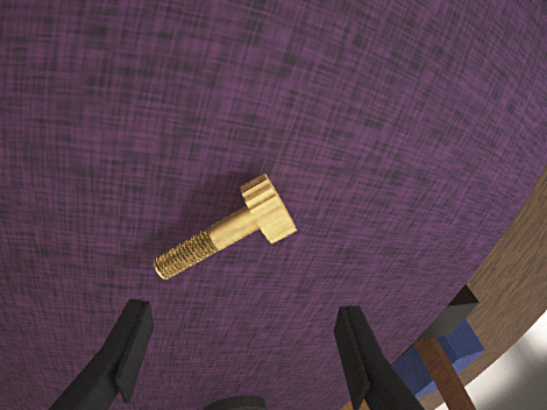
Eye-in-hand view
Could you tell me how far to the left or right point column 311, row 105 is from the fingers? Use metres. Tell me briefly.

I'd say 0.04 m to the right.

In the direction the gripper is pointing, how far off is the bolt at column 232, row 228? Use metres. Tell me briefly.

It's 0.08 m.

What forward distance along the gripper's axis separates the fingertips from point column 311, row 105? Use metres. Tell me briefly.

Approx. 0.10 m.

